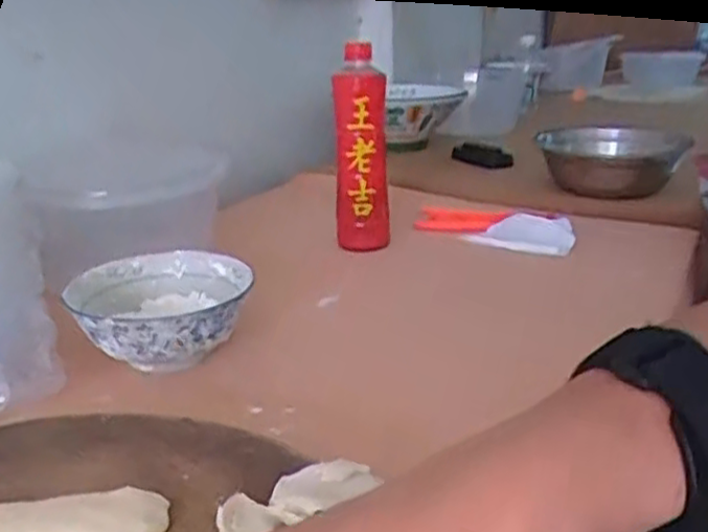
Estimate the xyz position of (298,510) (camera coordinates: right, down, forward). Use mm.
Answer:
(-26, 117, 360)

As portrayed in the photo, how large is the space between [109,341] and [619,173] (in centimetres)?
66.8

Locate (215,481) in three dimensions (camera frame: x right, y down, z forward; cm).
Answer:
(-7.3, 11.4, 39.9)

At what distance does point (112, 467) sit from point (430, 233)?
22.41 inches

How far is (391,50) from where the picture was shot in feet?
5.55

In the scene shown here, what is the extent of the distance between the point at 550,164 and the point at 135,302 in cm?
61.2

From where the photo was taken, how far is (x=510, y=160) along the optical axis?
1.15 m

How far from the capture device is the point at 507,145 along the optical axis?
1142 mm

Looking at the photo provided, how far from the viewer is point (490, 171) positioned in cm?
114.2

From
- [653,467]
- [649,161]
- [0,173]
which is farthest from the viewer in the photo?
[649,161]

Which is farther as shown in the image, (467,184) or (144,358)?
(467,184)

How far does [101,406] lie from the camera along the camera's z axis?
1.856 feet

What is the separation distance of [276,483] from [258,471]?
21 mm

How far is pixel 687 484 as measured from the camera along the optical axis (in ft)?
0.69

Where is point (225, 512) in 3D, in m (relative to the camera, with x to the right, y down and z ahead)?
(-0.062, 0.118, 0.361)

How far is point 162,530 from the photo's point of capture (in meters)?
0.36

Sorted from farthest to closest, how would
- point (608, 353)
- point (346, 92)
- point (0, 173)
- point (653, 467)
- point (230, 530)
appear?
point (346, 92), point (0, 173), point (230, 530), point (608, 353), point (653, 467)

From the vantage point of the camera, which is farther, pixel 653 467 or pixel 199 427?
pixel 199 427

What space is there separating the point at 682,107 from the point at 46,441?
48.68 inches

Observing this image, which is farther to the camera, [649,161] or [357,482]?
[649,161]

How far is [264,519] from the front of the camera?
0.36 meters

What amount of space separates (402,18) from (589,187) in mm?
786

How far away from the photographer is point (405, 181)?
1.06 m
